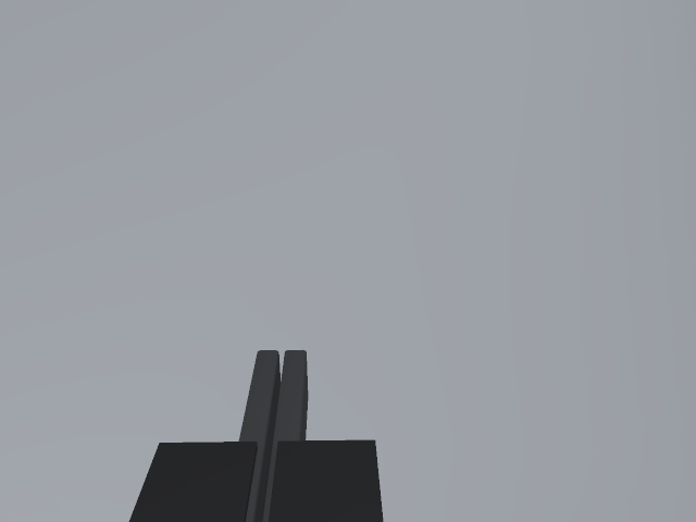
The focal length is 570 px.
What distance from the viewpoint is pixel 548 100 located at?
160 millimetres

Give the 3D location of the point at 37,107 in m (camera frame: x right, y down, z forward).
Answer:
(-0.083, -0.041, 0.152)

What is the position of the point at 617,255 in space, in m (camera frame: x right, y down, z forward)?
(0.072, -0.002, 0.154)

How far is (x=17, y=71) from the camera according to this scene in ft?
0.503

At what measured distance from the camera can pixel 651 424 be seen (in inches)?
5.80

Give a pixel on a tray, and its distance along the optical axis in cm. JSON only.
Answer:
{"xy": [344, 214], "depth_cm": 15.2}

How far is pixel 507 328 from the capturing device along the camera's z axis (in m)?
0.149

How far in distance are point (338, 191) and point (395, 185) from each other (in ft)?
0.050

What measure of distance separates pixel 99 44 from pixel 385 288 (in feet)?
0.336

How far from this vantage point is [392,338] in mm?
147

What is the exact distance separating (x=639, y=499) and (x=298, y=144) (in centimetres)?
12.5

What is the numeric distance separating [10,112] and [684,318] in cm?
18.6

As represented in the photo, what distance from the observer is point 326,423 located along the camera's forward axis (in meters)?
0.143

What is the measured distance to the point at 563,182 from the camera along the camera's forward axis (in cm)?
15.6

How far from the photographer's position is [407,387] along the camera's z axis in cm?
14.6
